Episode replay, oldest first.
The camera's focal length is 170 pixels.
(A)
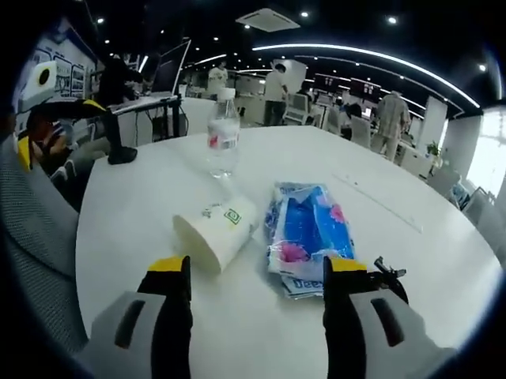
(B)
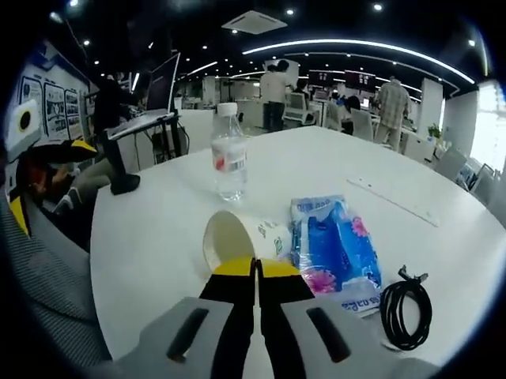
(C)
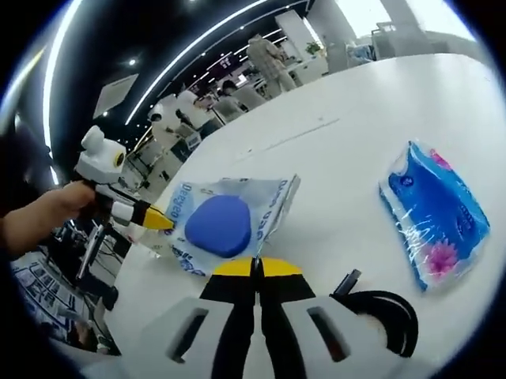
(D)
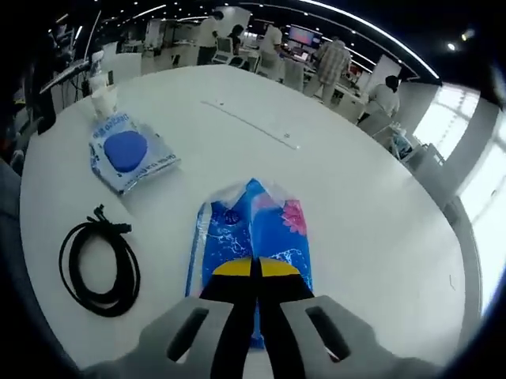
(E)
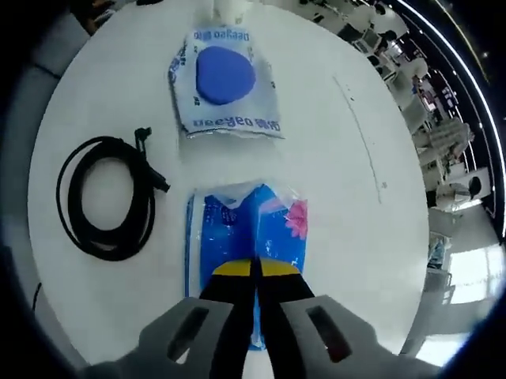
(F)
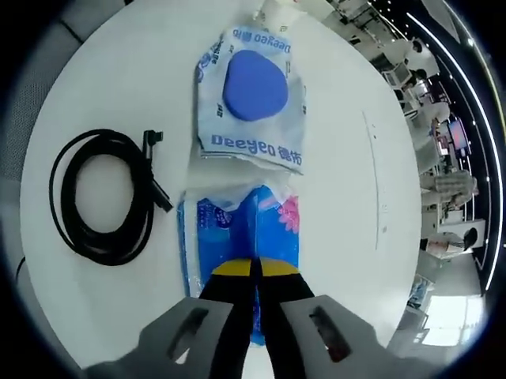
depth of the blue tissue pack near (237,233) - 4 inches
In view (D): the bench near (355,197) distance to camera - 12 inches
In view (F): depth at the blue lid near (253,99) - 6 inches
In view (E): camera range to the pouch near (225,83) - 6 inches
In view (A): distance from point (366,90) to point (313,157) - 114 inches
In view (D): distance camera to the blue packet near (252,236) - 5 inches
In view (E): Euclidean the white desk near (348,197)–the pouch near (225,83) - 9 inches
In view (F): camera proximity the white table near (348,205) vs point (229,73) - point (229,73)
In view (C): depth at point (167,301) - 8 inches
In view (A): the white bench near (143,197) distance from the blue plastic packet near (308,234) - 11 inches
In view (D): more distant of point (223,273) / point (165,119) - point (165,119)
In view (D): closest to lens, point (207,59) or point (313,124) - point (313,124)
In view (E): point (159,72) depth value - 6 inches
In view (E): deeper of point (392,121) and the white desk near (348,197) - point (392,121)
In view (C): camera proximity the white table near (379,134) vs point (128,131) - the white table near (379,134)
